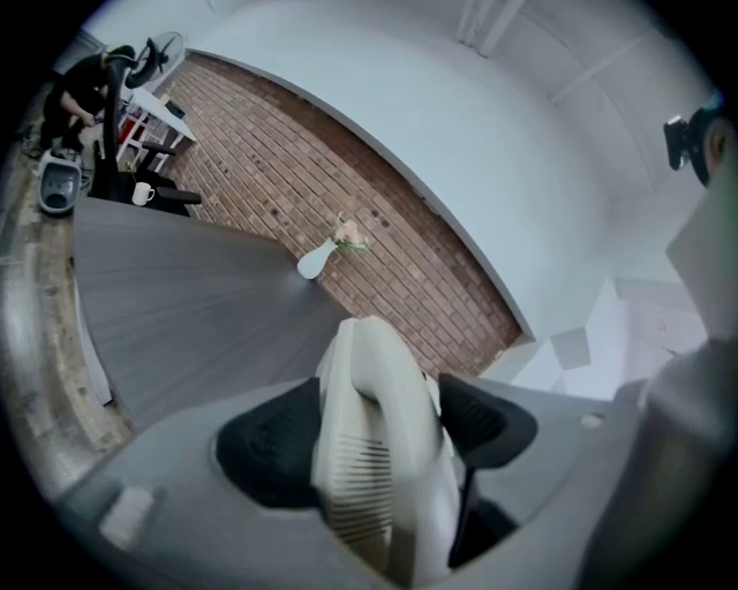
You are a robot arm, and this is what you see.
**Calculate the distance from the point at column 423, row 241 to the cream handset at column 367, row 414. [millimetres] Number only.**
865

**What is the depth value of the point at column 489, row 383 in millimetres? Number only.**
66

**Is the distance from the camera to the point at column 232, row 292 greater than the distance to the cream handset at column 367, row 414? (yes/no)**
Yes.

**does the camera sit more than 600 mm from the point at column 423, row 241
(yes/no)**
Yes.

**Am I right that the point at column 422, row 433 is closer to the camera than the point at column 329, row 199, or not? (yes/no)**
Yes.

